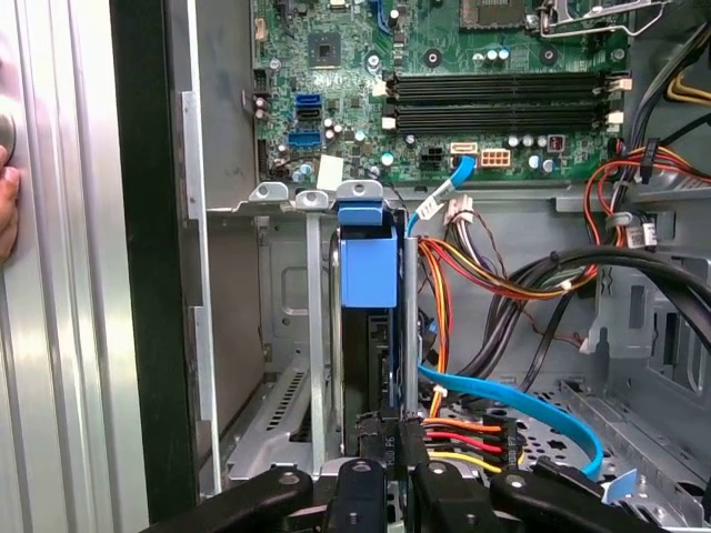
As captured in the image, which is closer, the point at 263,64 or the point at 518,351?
the point at 263,64

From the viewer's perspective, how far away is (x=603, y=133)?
290 millimetres

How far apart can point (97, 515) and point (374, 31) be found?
438 millimetres

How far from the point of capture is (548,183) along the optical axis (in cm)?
30.3

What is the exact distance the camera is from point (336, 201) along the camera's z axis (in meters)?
0.167

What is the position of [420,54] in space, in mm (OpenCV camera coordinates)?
(43, -145, 291)

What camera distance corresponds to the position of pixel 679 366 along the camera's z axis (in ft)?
0.993

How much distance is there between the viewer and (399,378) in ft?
0.603

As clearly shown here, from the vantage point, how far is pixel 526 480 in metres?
0.105

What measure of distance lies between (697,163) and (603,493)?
0.284 m

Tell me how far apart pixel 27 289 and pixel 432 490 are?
0.371 m

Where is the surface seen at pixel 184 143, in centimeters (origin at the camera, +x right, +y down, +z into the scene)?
(-6.1, -4.6, 15.7)

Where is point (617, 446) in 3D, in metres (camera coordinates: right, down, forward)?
(0.142, 0.095, 0.235)

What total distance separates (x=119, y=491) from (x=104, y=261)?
0.630 ft

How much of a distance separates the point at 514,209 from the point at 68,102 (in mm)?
338

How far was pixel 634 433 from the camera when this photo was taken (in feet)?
0.846

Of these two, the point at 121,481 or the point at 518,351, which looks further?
the point at 121,481

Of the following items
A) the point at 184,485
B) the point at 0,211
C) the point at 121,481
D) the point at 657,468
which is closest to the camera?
the point at 184,485

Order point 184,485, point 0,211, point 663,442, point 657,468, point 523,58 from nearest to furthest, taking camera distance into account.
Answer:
point 184,485, point 657,468, point 663,442, point 523,58, point 0,211

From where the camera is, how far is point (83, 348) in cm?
34.7

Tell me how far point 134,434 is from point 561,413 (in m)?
0.328

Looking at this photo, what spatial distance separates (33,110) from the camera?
32.7 cm

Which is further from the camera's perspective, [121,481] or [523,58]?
[121,481]
